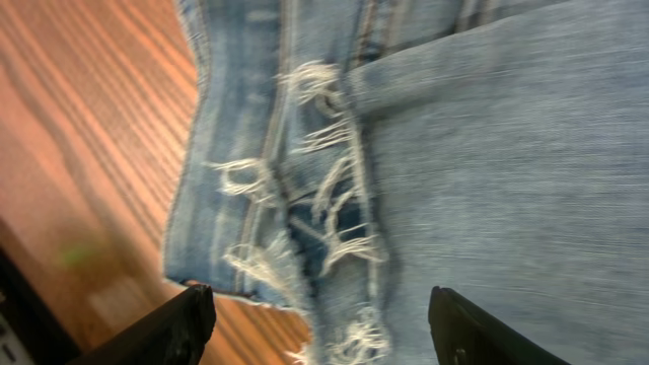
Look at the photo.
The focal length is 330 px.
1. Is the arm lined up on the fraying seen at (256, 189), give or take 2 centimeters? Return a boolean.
false
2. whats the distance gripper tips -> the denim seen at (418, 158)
~9.0 centimeters
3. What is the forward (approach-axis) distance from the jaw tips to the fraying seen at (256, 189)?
~9.2 centimeters
